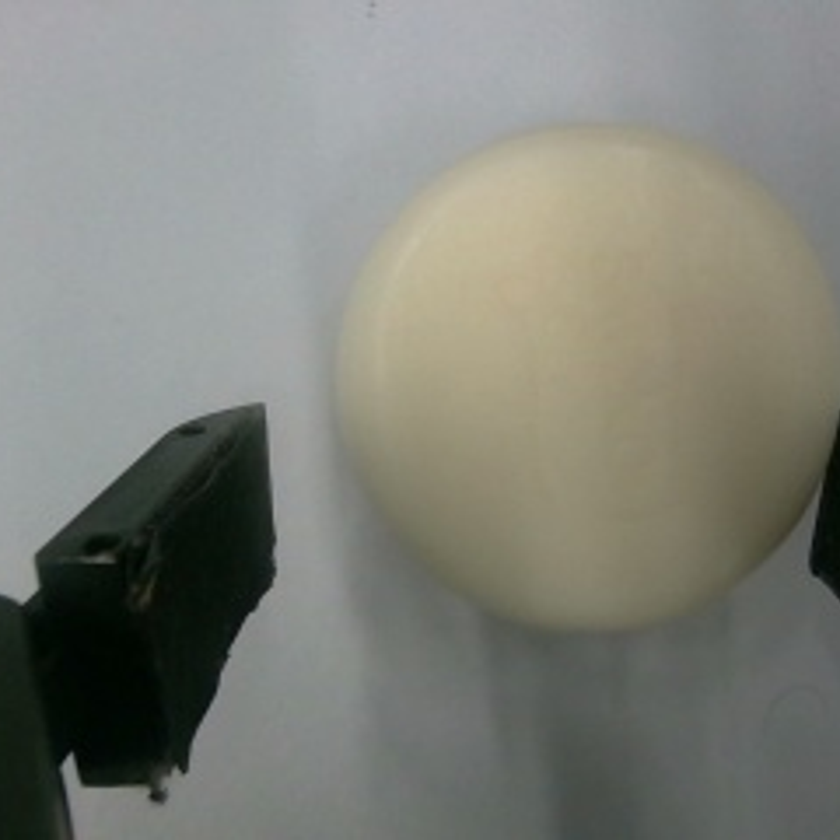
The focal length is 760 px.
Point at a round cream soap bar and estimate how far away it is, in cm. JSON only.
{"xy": [589, 383], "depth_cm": 9.1}
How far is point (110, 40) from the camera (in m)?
0.123
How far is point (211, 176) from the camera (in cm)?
12.5
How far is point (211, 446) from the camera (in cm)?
8.2
